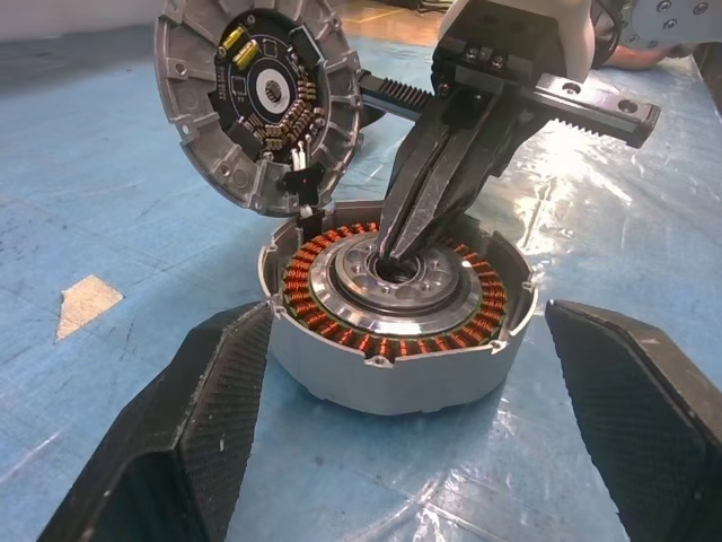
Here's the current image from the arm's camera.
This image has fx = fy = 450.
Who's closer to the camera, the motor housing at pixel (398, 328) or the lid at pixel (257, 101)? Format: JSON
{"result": "motor housing"}

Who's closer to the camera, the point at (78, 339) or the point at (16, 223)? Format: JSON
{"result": "point at (78, 339)"}

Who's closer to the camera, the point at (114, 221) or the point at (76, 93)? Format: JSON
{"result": "point at (114, 221)"}

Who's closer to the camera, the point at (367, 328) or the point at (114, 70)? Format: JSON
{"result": "point at (367, 328)"}

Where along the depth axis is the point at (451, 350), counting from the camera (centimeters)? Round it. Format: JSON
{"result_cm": 13}

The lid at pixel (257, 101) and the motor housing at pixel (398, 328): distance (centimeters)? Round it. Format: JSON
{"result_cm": 10}

